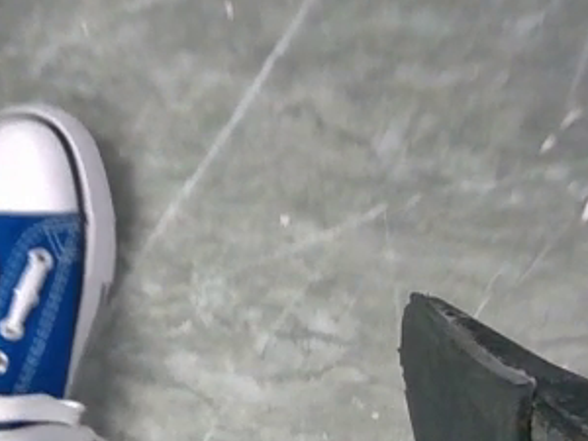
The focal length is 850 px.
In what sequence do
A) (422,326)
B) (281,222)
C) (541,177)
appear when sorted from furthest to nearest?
(281,222), (541,177), (422,326)

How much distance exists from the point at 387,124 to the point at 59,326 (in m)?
0.17

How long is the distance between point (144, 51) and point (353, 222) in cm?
13.8

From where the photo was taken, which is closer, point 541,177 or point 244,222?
point 541,177

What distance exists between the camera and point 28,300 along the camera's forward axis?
369mm

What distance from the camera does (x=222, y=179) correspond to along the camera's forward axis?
1.336ft

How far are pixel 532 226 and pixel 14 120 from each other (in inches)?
9.44

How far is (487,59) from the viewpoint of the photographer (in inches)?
15.08

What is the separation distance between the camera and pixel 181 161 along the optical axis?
414 mm

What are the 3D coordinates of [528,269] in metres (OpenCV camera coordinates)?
(0.097, 0.020, 0.370)

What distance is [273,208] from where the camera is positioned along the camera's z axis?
1.311ft

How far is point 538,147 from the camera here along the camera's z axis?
0.37 meters

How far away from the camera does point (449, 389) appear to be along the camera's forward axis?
0.407 feet

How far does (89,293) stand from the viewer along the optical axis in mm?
385

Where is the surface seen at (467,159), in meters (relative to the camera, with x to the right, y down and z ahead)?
(0.074, -0.027, 0.380)

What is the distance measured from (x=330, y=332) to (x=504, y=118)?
0.395 ft

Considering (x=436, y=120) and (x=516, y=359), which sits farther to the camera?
(x=436, y=120)

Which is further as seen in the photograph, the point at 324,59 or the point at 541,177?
the point at 324,59

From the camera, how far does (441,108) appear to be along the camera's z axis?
0.39 meters

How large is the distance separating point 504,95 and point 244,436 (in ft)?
0.63

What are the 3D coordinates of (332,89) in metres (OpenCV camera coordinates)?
(0.017, -0.061, 0.399)

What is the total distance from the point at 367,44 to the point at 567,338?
6.09 inches

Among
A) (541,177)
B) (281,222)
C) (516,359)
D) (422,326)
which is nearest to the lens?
(516,359)
